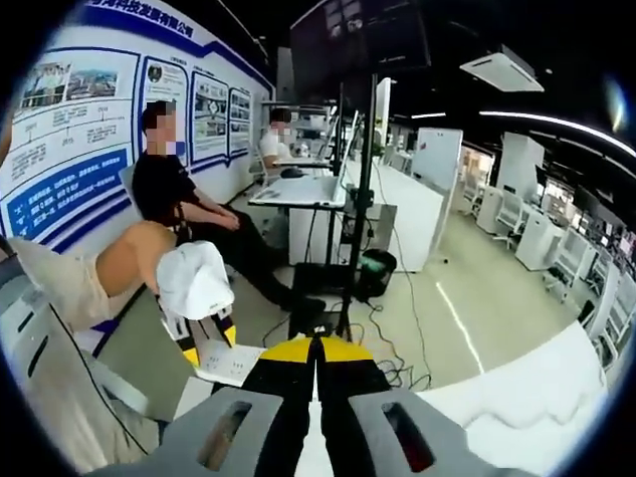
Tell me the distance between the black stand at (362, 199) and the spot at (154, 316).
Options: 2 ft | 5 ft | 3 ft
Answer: 5 ft
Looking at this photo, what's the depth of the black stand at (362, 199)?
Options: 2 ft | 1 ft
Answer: 2 ft
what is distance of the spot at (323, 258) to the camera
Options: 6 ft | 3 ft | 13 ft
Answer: 6 ft
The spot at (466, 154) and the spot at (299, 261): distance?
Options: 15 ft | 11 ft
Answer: 15 ft
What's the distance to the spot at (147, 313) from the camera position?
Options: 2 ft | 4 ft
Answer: 4 ft
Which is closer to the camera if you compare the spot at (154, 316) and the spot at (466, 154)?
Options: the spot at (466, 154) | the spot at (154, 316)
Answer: the spot at (154, 316)
